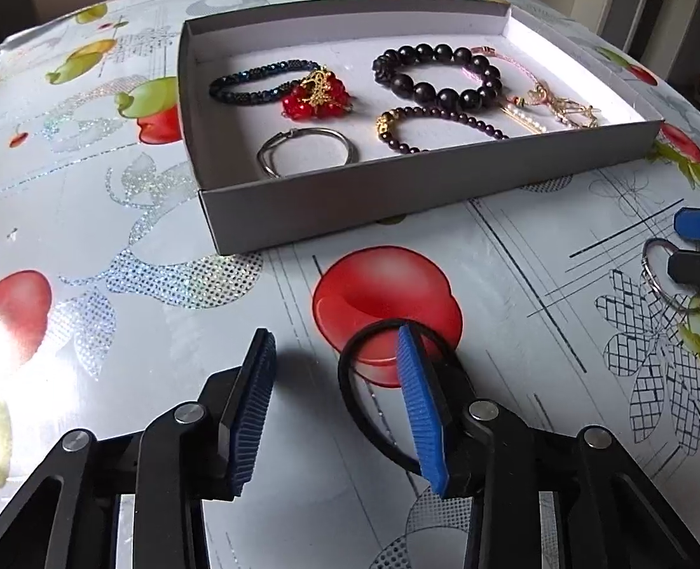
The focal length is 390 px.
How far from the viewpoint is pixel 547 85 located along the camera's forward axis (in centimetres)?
24.4

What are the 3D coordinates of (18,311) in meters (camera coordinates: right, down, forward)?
(-0.149, 0.017, 0.130)

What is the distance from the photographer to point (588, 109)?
0.749 feet

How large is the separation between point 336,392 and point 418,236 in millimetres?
77

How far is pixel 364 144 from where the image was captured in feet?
0.638

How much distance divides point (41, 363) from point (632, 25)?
295.1 centimetres

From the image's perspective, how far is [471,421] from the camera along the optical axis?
7.8cm

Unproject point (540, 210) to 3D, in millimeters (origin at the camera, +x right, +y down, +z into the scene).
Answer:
(98, -36, 181)

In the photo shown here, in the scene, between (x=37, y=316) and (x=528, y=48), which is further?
(x=528, y=48)

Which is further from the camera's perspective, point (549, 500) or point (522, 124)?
point (522, 124)

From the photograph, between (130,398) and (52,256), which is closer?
(130,398)

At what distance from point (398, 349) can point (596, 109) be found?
266 mm

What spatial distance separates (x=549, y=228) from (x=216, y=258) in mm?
156

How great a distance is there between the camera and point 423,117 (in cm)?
21.2

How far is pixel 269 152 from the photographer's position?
0.186 metres

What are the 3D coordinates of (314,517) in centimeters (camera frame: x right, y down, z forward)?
(-1.0, 7.2, 10.5)

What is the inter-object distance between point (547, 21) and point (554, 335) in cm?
46.6

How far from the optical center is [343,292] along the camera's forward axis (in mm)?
150

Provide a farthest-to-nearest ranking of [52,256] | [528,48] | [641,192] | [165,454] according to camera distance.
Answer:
[528,48] → [641,192] → [52,256] → [165,454]

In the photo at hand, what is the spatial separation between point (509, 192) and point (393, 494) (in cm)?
15.2

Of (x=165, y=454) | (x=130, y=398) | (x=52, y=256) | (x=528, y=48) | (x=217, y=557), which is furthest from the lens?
(x=528, y=48)

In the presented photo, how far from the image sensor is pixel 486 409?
8.0cm

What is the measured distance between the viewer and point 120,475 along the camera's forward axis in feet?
0.213
